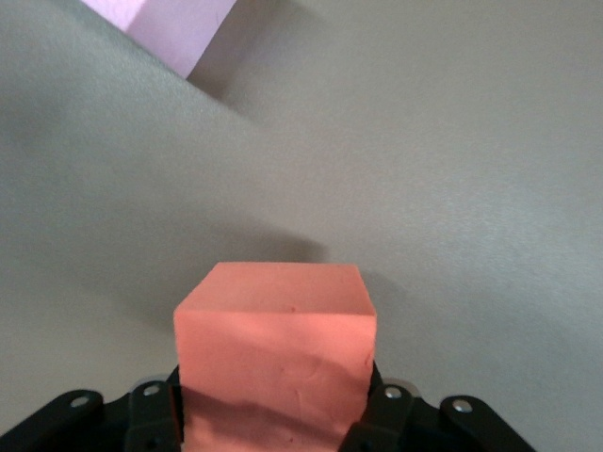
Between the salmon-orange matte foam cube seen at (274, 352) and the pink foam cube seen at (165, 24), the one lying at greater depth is the pink foam cube.
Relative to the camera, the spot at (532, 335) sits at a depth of 20 cm.
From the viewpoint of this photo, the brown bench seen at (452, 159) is 18 cm away.
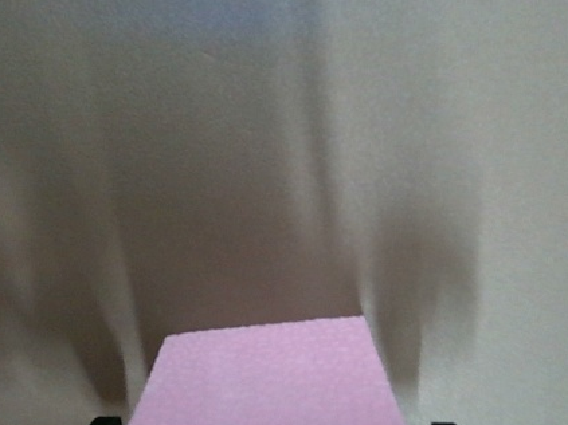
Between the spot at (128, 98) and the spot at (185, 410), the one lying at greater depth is the spot at (128, 98).
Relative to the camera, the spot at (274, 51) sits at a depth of 14 cm.
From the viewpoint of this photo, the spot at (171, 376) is 13 cm away.
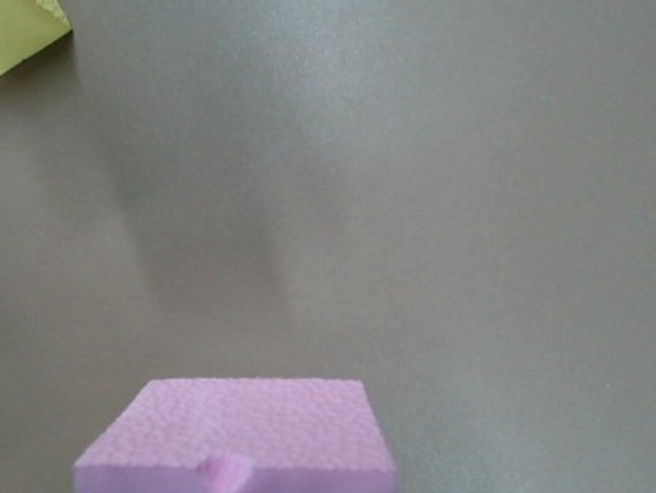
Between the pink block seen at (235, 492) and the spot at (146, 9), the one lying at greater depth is the spot at (146, 9).
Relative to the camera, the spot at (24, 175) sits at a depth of 29 cm.
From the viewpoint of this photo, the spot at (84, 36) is 28 cm away.
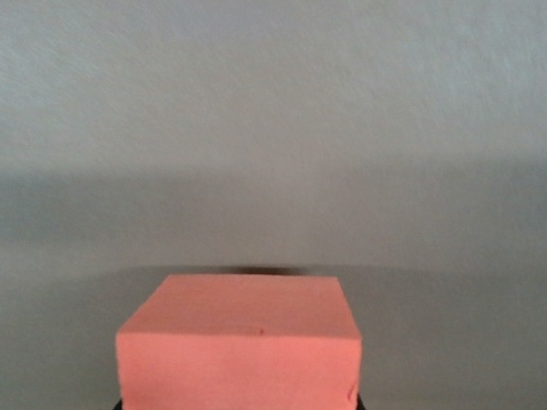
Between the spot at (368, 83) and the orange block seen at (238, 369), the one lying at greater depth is the spot at (368, 83).
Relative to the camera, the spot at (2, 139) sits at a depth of 19 cm.
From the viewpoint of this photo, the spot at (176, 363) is 11 cm away.
